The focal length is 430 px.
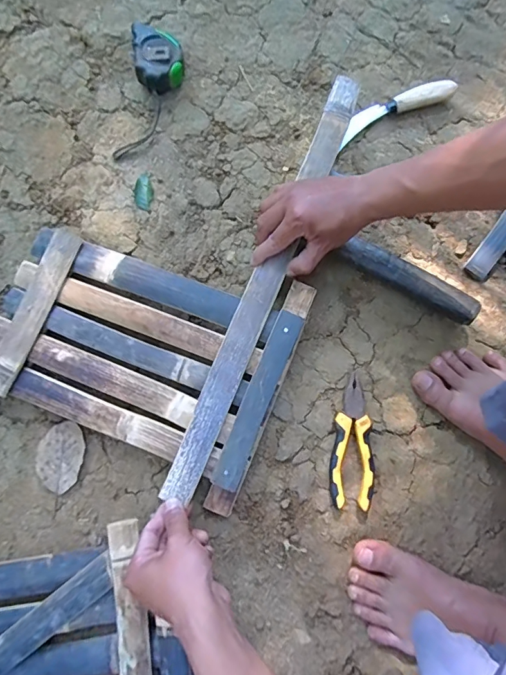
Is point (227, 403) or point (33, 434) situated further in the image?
point (33, 434)

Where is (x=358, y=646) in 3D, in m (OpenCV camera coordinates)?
(0.125, 0.362, 0.510)

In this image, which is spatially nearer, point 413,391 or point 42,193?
point 413,391

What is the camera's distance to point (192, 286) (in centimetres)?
52.5

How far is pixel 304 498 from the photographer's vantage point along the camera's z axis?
507 mm

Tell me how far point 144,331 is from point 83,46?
0.442 meters

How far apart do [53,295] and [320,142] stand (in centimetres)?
37.9

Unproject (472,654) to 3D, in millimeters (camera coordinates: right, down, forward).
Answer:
(191, 273, 370)

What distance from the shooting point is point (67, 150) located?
0.602 metres

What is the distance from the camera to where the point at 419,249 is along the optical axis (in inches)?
21.98

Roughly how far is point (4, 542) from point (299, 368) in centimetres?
41.0

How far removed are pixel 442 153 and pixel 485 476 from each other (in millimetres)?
378

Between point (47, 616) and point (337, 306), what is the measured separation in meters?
0.474

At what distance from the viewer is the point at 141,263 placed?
1.758 feet

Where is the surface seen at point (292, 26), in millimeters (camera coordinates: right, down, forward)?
(59, -458, 612)

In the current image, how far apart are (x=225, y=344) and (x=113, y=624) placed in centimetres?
33.4

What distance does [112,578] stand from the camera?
0.484 m

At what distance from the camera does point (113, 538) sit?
490 millimetres

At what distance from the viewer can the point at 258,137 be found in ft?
1.960

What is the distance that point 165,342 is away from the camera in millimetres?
518

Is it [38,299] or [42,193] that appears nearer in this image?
[38,299]
